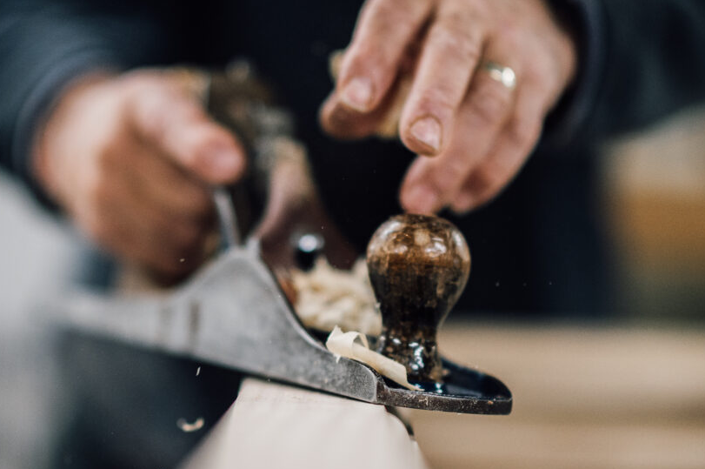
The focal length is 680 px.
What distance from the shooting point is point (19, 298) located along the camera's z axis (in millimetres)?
1546

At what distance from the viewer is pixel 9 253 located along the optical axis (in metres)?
1.58

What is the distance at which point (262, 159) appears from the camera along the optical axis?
494mm

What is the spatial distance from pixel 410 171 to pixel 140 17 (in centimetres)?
77

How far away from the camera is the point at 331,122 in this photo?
1.00 feet

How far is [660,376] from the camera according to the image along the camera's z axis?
1092mm

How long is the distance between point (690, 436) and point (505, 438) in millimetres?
324

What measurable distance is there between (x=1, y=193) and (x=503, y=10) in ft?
5.09

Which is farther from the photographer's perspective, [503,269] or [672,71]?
[672,71]

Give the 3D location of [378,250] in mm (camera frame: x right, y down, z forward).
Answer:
(10, 6, 257)

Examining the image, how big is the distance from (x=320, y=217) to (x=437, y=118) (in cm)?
11

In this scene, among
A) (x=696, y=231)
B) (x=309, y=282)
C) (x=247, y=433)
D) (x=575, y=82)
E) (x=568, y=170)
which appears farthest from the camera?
(x=696, y=231)

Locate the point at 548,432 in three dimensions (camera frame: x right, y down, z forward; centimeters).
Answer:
(29, 30, 102)

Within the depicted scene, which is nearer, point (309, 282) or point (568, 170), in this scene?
point (309, 282)

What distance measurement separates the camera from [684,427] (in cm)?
108

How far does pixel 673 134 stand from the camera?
1.52 meters

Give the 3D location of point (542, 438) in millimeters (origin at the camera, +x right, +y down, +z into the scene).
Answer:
(281, 304, 1010)

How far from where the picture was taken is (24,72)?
71 cm

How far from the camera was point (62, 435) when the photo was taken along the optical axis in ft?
2.63

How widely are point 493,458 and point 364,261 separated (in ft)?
2.47

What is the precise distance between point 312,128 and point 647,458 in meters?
0.89

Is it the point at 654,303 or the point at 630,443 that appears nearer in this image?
the point at 630,443

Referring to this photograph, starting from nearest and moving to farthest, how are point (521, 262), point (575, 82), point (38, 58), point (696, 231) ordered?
point (575, 82)
point (521, 262)
point (38, 58)
point (696, 231)
